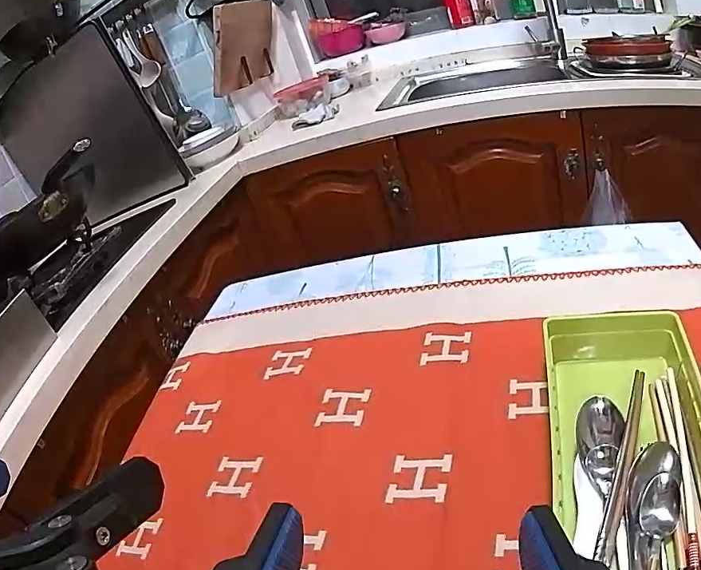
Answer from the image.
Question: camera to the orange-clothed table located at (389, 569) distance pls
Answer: 11.6 inches

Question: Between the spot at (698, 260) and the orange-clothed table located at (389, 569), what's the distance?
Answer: 18.8 inches

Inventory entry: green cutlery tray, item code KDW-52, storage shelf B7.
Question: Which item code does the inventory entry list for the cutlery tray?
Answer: The item code listed for the cutlery tray is KDW-52.

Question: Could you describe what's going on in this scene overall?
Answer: This is a kitchen with dark reddish-brown wooden cabinets, a pale countertop, a sink and a stove. In front is a table covered with an orange cloth with a white H pattern, and a green tray holding spoons and chopsticks sits on it. Parts of a gripper show along the bottom edge.

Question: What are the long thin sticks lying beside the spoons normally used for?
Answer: Picking up food while eating.

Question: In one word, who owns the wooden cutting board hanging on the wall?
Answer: Unknown; the photo can't tell.

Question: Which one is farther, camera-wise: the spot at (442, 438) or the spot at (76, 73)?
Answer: the spot at (76, 73)

